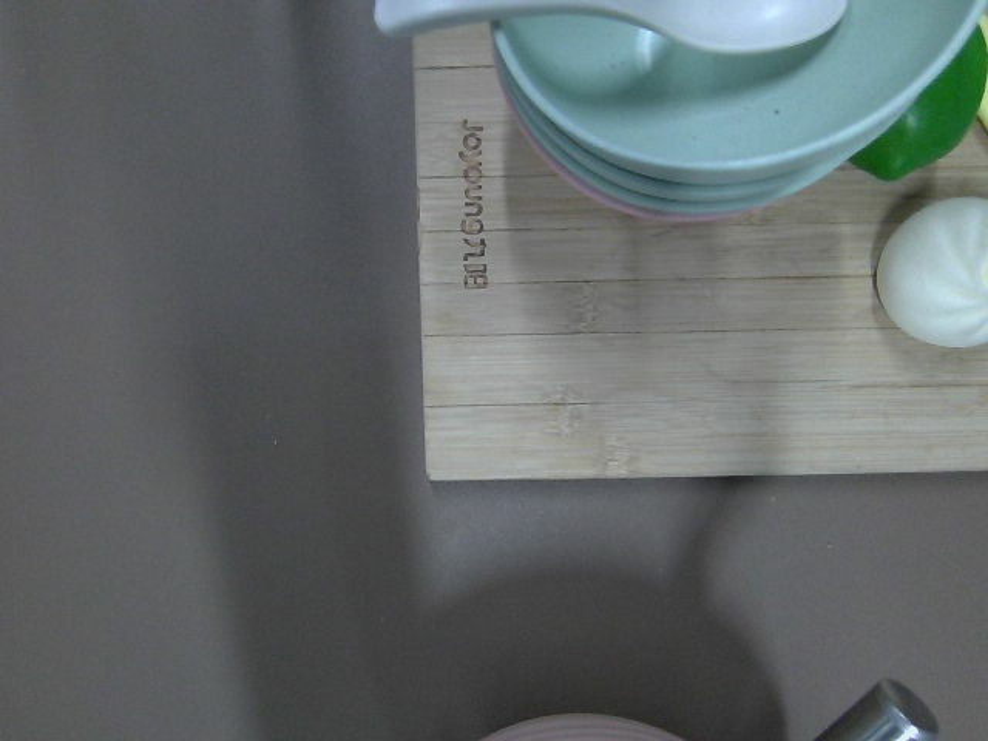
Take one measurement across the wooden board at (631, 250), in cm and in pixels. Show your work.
Physical size: about 19.8 cm
Endpoints: (420, 253), (878, 247)
Apparent size = sqrt((878 - 420)^2 + (253 - 247)^2) = 458 px
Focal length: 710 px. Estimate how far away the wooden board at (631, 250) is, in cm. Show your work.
Depth = focal length * physical size / apparent size = 710 * 19.8 / 458 = 30.7 cm
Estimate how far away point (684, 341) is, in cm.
31.3
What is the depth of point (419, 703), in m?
0.338
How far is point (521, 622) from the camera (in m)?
0.333
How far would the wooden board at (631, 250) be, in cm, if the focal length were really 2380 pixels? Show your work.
Depth = focal length * physical size / apparent size = 2380 * 19.8 / 458 = 102.9 cm
